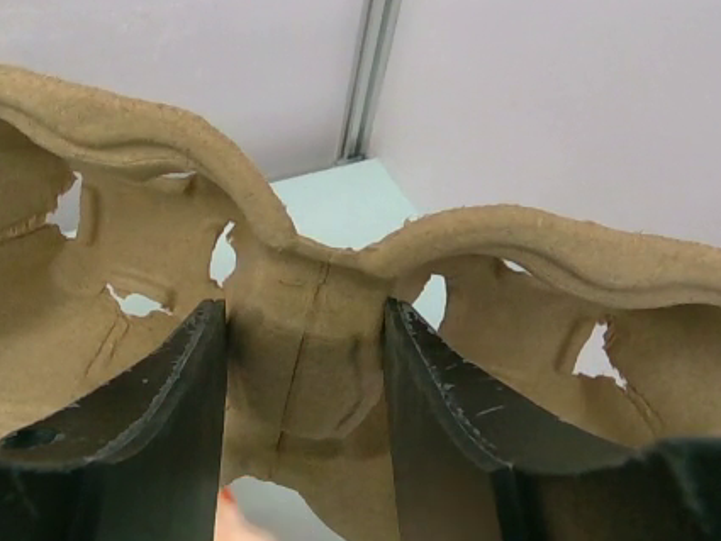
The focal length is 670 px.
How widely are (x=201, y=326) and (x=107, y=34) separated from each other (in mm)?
622

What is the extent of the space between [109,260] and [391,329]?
95mm

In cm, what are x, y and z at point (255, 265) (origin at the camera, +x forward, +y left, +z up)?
(14.3, 2.3, 0.1)

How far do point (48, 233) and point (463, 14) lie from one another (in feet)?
1.906

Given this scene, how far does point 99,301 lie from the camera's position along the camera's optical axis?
0.599 feet

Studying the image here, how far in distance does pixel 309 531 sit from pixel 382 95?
0.528 meters

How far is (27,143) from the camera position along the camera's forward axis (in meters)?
0.152

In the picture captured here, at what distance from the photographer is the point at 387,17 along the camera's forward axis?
2.510 feet

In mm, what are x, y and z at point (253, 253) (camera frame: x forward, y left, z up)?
(144, 23, 4)

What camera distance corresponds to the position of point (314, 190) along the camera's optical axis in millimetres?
833

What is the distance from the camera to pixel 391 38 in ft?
2.580

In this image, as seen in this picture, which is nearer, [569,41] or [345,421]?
[345,421]

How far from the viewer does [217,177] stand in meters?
0.130

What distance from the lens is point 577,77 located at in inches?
22.19

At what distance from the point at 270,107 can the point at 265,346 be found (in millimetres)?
708

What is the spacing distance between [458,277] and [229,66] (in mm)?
653

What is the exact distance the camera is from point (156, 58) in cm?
68.9

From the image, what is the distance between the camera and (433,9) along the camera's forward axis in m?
0.705

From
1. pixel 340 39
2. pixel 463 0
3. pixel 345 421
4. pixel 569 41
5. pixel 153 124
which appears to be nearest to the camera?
pixel 153 124

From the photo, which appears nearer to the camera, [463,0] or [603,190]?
[603,190]

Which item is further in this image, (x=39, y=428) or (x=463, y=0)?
(x=463, y=0)

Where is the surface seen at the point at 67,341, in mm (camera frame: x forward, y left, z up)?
(174, 79, -19)

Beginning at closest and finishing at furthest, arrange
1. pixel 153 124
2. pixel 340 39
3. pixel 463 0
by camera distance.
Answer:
1. pixel 153 124
2. pixel 463 0
3. pixel 340 39
